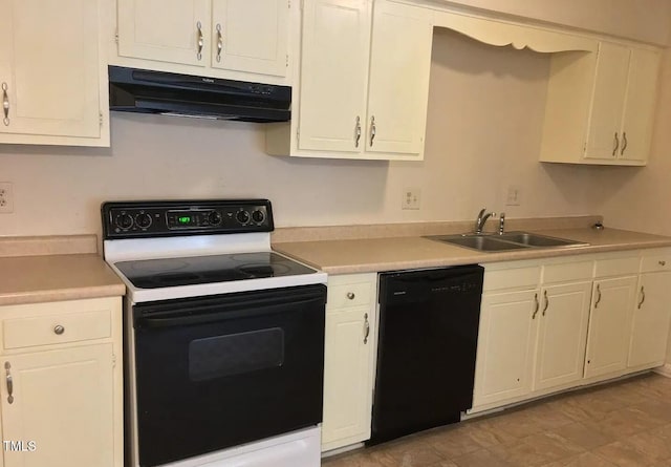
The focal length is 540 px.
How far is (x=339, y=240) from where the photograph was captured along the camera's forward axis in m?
2.96

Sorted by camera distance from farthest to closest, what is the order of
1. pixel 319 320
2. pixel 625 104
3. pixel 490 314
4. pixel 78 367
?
pixel 625 104 → pixel 490 314 → pixel 319 320 → pixel 78 367

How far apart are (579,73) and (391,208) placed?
1491 millimetres

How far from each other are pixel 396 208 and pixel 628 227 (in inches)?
73.5

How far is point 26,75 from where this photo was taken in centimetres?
194

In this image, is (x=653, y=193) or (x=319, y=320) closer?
(x=319, y=320)

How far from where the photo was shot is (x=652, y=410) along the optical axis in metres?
3.16

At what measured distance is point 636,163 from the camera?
12.0 ft

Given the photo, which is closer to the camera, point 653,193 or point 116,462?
point 116,462

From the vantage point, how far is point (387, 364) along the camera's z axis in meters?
2.50

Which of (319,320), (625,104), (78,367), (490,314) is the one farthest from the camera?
(625,104)

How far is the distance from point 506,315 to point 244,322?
1477mm

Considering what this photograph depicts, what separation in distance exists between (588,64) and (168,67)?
2553 millimetres

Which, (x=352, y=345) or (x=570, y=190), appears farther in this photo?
(x=570, y=190)

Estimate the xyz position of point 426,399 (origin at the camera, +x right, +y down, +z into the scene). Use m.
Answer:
(0.44, 0.81, 2.64)

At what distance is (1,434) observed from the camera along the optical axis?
1.81 m

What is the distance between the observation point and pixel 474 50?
328cm

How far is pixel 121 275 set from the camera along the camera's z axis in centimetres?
205

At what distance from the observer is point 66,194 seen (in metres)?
2.34

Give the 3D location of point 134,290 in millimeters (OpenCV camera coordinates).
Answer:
(-693, 196, 1878)

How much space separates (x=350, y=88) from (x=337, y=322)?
3.56ft

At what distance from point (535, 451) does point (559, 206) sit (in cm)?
185

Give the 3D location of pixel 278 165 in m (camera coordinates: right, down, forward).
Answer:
(-0.29, -0.35, 2.78)
